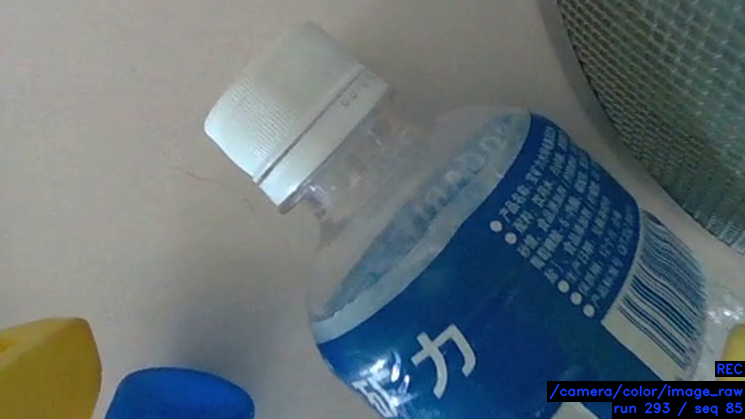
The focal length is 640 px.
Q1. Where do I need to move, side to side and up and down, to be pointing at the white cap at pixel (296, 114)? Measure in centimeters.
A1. It needs 2.0 centimetres to the left and 2.5 centimetres up.

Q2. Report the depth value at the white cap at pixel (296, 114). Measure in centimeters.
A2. The white cap at pixel (296, 114) sits about 10.9 centimetres away.

